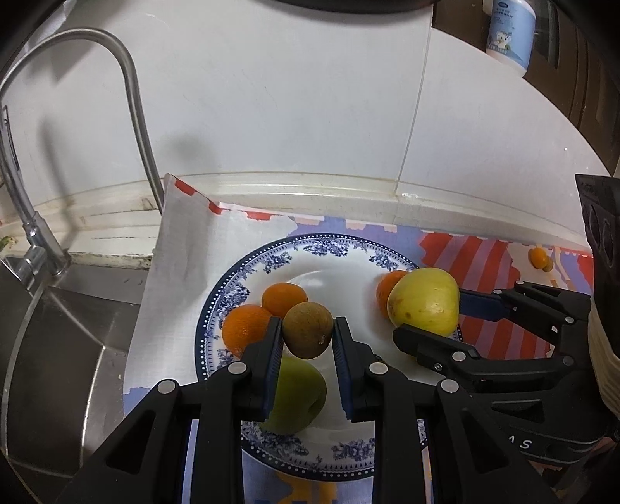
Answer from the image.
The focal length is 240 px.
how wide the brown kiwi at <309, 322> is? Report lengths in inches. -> 0.9 inches.
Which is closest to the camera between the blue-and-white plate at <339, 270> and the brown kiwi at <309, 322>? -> The brown kiwi.
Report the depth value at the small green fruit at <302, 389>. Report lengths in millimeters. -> 116 millimeters.
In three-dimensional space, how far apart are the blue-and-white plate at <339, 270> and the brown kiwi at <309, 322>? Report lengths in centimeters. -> 12.6 centimeters.
